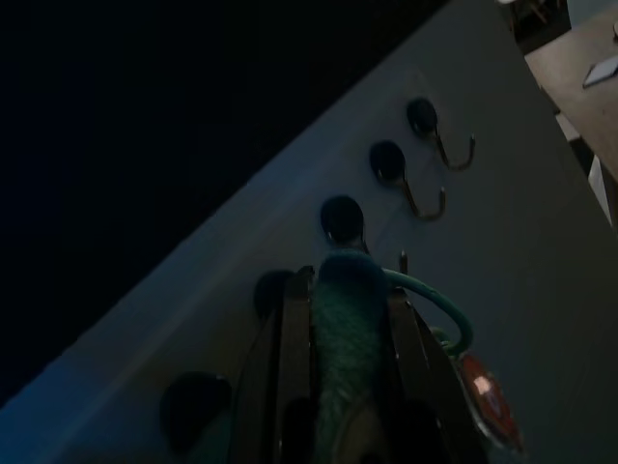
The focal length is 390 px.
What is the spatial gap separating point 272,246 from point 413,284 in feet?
0.20

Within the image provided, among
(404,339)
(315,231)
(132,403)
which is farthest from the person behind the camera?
(315,231)

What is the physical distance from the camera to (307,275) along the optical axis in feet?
0.32

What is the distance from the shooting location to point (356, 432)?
68 millimetres

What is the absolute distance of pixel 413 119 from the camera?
0.704ft

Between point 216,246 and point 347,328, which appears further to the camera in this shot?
point 216,246

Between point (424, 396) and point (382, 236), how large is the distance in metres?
0.12

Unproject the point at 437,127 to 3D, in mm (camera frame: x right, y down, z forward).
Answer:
(76, -61, 225)

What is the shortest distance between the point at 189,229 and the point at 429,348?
0.319 feet

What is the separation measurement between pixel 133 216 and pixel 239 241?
0.04 metres

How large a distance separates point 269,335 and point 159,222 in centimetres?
7.6

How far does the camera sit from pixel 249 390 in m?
0.07

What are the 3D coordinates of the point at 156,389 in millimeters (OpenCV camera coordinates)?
(-49, 51, 124)

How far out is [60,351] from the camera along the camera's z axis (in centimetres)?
11.5

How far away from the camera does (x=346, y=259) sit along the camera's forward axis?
96 mm

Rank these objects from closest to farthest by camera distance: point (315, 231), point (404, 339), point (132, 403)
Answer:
point (404, 339)
point (132, 403)
point (315, 231)

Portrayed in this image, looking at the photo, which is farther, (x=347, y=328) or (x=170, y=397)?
(x=170, y=397)

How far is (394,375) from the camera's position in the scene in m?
0.07

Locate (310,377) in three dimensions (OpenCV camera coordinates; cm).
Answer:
(0.0, 2.7, 7.1)

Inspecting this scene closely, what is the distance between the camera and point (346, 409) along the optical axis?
0.229ft

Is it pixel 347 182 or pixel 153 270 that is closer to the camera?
pixel 153 270

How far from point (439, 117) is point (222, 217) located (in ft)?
0.50

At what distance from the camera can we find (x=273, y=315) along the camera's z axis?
88mm
